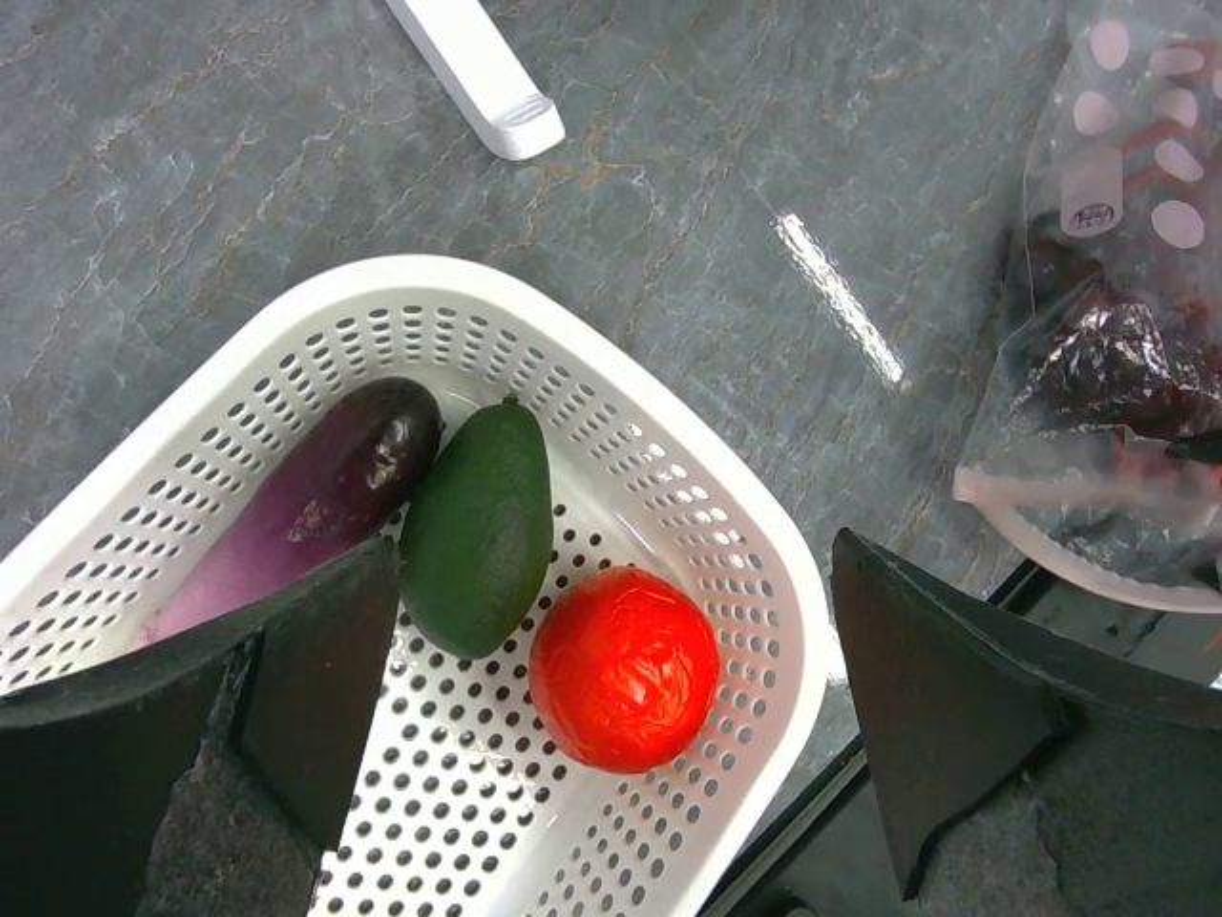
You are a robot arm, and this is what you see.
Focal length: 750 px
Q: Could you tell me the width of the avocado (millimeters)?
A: 55
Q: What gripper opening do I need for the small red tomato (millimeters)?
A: 73
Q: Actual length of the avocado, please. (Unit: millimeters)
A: 97
